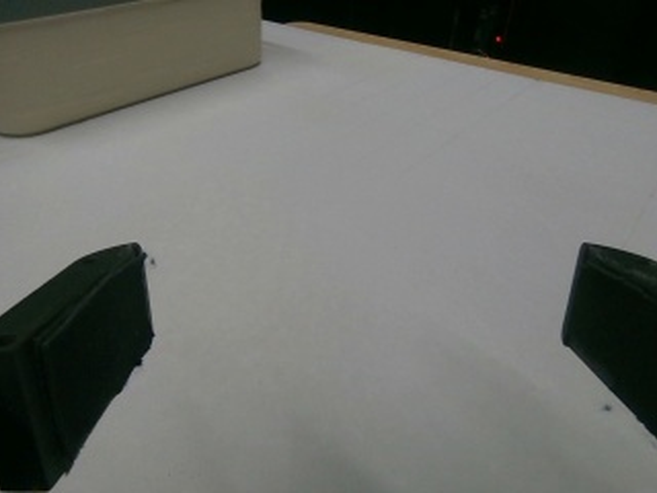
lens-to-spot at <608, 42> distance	136.2 cm
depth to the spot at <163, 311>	18.3 cm
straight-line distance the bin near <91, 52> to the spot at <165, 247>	19.3 cm
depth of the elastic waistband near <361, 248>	no elastic waistband in view
